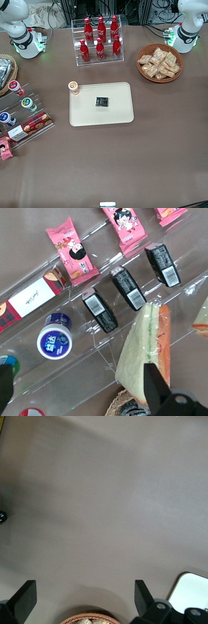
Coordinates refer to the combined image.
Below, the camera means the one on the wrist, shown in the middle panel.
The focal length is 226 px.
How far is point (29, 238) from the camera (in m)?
0.482
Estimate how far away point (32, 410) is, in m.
0.384
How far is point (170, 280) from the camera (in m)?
0.371
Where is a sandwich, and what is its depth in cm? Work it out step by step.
Position in the image: (147, 346)
Opposite edges: (142, 403), (143, 307)
Size in pixels = sqrt((143 - 142)^2 + (403 - 307)^2) = 96 px
Physical size ≈ 13.8 cm
Distance = focal length * physical size / size in pixels = 226 * 13.8 / 96 = 32.5 cm
